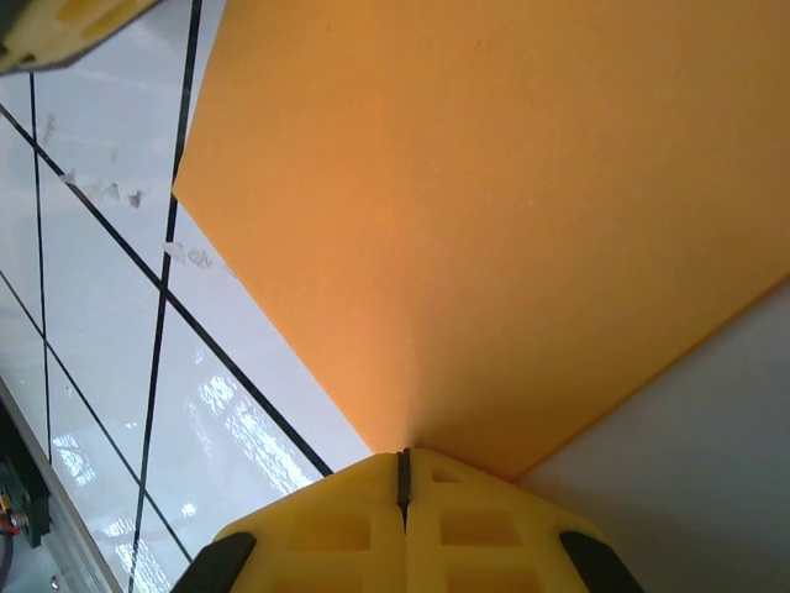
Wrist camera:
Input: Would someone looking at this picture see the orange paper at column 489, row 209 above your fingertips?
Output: Yes.
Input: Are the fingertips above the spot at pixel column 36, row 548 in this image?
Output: Yes.
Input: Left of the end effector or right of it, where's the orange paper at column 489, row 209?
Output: Right.
